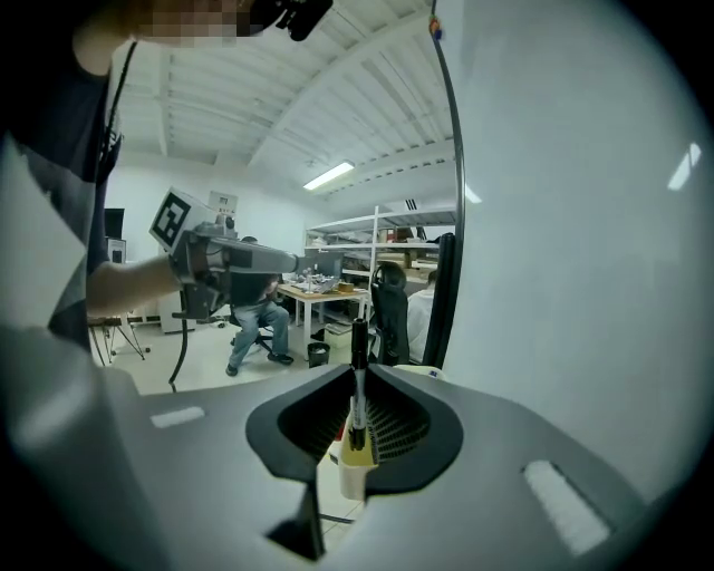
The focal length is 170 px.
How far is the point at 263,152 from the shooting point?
196.4 centimetres

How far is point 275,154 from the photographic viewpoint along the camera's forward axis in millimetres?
2087

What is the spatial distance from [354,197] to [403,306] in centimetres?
298.5

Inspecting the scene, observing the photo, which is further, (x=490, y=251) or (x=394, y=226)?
(x=394, y=226)

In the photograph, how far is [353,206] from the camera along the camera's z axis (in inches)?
129.39

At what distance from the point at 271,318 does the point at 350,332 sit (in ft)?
3.291

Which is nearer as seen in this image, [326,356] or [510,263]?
[510,263]

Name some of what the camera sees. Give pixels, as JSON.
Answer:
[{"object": "yellow holder", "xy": [353, 466]}, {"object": "marker", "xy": [358, 390]}]

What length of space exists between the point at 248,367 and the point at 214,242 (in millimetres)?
1820

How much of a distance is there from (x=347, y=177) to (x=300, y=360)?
2942 mm

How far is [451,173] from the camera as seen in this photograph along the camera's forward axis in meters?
2.023

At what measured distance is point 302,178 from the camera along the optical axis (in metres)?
2.909

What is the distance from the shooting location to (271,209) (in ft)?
8.759

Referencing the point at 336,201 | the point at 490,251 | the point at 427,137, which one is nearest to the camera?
the point at 490,251

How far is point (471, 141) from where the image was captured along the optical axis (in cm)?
14.2

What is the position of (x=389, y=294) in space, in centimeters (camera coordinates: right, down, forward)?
(18.1, 7.0, 98.7)

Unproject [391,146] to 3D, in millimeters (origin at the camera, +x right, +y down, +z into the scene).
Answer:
(435, -1881, 1931)

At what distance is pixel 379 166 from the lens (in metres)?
2.288
